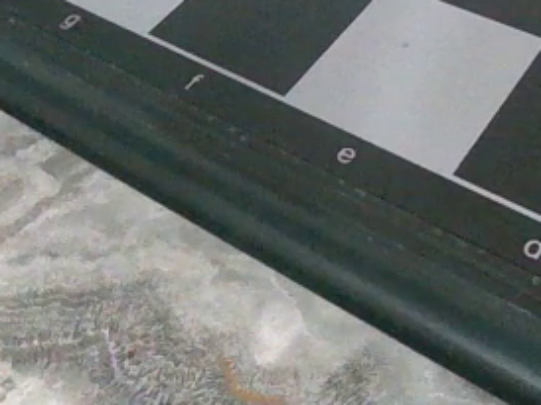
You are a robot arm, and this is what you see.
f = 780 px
Point (464, 249) and point (536, 12): distance? In inches, please.
2.4

Point (164, 153) and point (301, 85): distance? In inches, please.
1.5

Point (480, 378) and point (532, 20): distance? In inches, please.
3.0

How far away from the viewer does point (464, 249) sit? In inches, please.
5.3

what is distance of point (532, 20) to the camera
In inches, please.
6.2

